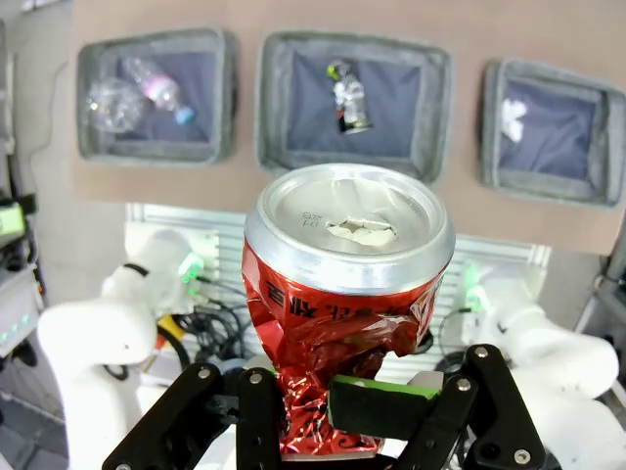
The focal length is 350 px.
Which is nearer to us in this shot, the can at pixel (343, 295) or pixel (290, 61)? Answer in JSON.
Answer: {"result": "can at pixel (343, 295)"}
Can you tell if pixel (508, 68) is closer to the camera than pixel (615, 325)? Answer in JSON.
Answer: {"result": true}
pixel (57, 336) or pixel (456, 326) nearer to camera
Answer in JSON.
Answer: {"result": "pixel (57, 336)"}
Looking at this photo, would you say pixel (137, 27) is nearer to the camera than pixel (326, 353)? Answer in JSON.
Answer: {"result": false}
